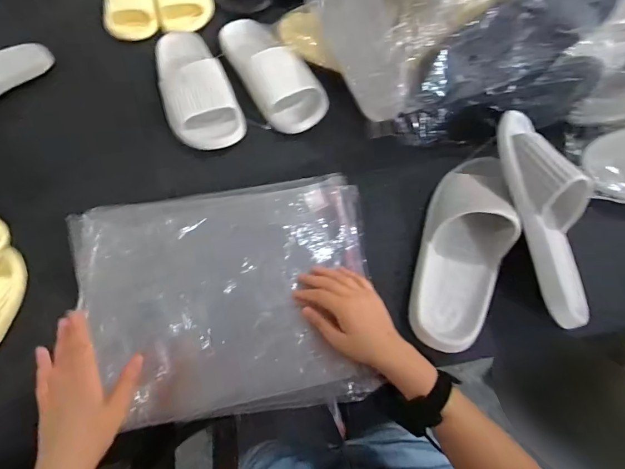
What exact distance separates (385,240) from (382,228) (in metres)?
0.020

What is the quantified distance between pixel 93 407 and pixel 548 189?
556mm

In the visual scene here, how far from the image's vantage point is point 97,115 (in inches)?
33.45

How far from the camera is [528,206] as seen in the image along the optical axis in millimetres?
453

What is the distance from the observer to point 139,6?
2.283 ft

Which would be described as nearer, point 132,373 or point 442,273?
point 132,373

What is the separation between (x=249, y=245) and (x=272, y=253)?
0.107ft

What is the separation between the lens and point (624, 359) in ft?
2.482

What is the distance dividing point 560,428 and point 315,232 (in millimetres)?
698

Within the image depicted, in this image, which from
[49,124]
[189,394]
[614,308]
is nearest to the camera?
[189,394]

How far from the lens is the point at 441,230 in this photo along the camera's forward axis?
1.649 ft

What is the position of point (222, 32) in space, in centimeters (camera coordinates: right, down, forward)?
(-16.9, -38.0, 68.5)

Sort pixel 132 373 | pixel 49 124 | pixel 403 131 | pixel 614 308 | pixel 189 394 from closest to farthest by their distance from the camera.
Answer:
1. pixel 132 373
2. pixel 189 394
3. pixel 403 131
4. pixel 49 124
5. pixel 614 308

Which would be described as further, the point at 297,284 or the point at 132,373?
the point at 297,284

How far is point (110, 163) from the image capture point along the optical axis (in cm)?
88.8

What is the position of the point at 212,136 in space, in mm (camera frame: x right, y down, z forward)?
(-167, -162, 605)

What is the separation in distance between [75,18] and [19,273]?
1.846 feet

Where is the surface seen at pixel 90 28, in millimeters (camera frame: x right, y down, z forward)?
(-474, -440, 778)

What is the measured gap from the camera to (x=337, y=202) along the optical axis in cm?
53.3

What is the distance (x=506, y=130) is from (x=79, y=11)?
0.851m

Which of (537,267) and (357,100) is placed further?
(357,100)

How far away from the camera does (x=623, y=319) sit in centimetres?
98.3

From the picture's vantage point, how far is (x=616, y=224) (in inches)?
33.86
